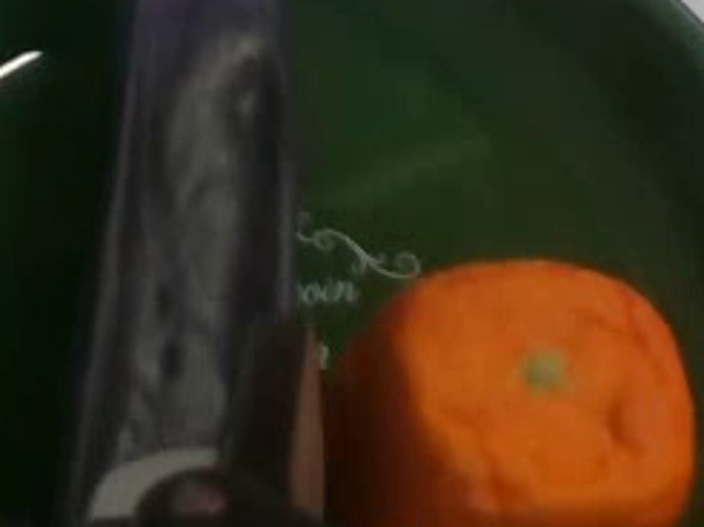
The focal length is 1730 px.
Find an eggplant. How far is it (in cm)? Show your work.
Location: (193, 270)
Edge pixels: (119, 141), (291, 156)
Span in the image = sqrt((291 - 119)^2 + (156 - 141)^2) = 173 px
True span ≈ 3.0 cm
Distance from the camera = focal length * true span / span in the image = 1730 * 3.0 / 173 = 30.0 cm
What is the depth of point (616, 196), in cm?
36.5
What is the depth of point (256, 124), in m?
0.307
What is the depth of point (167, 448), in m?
0.276
